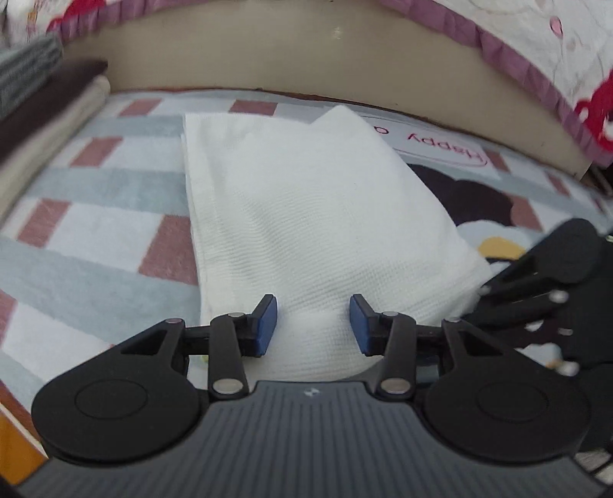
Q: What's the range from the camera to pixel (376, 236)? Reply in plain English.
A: Depth: 19.1 cm.
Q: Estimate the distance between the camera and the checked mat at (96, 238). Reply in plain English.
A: Roughly 22.8 cm from the viewpoint.
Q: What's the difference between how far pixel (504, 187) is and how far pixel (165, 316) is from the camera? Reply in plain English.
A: By about 17.2 cm.
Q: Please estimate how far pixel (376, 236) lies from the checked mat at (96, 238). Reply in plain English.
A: My estimate is 25.9 cm.
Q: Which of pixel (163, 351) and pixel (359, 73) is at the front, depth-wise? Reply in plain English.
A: Pixel (163, 351) is closest.
